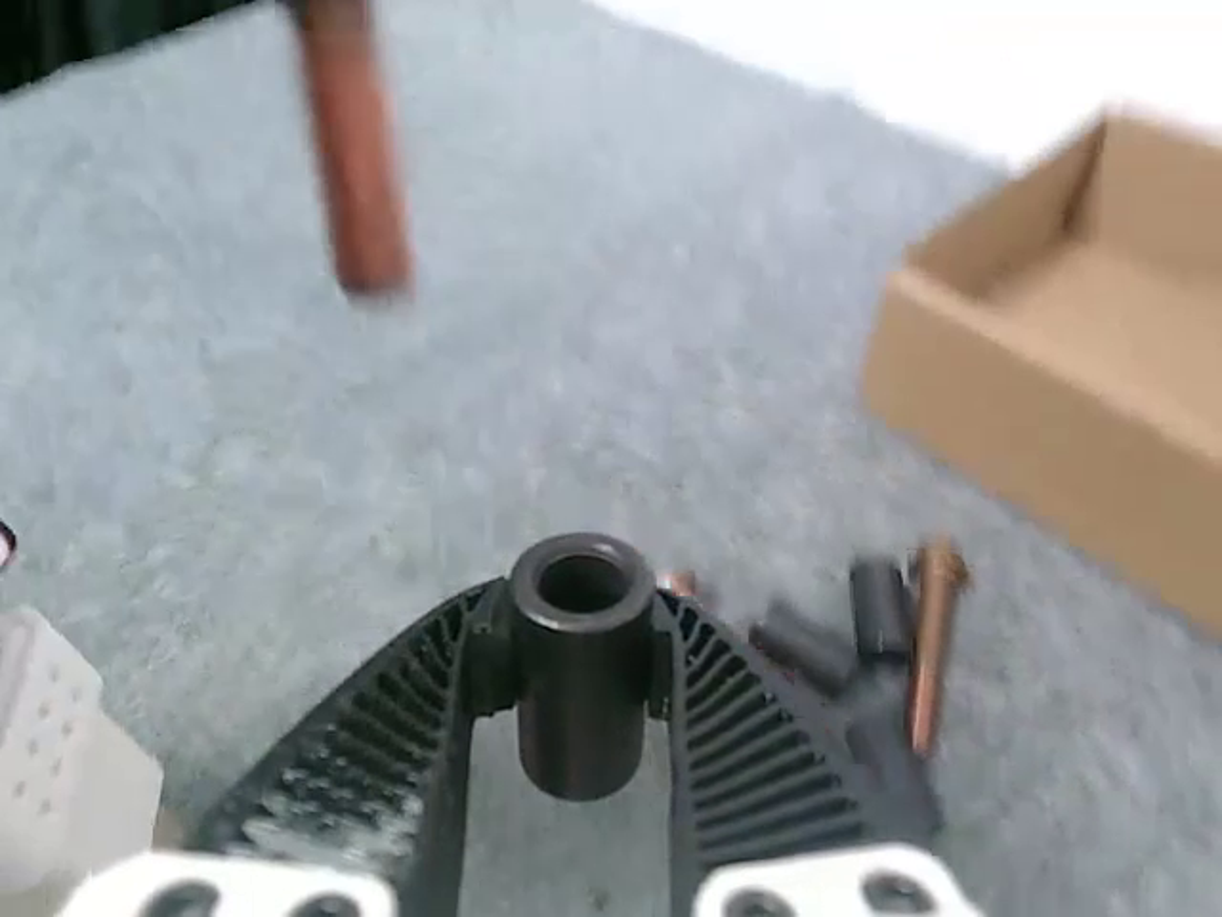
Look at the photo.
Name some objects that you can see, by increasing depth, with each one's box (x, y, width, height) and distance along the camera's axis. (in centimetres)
copper bolt: [292, 0, 120, 294], 8.5 cm
copper bolt: [657, 569, 42, 31], 29.1 cm
copper bolt: [907, 539, 61, 218], 29.9 cm
cardboard box: [863, 115, 359, 519], 39.0 cm

